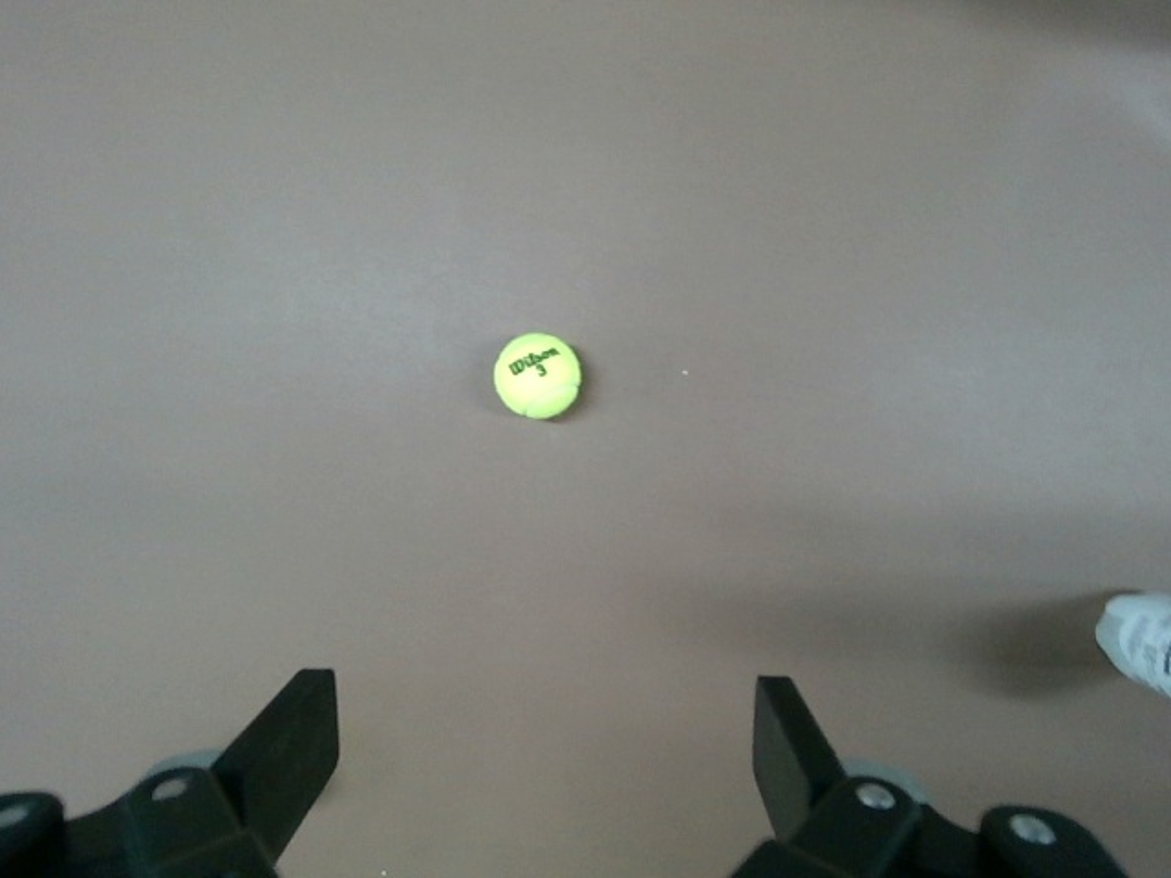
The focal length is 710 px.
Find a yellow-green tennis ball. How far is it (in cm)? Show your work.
Position in the image: (538, 370)
Edges: (494, 375), (580, 375)
Span in pixels = 580 − 494 = 86 px
Real span ≈ 6.8 cm
Depth = focal length × real span / span in pixels = 710 × 6.8 / 86 = 56.1 cm
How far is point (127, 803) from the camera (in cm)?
10.0
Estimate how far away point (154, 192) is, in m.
0.619
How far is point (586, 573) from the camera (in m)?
0.622
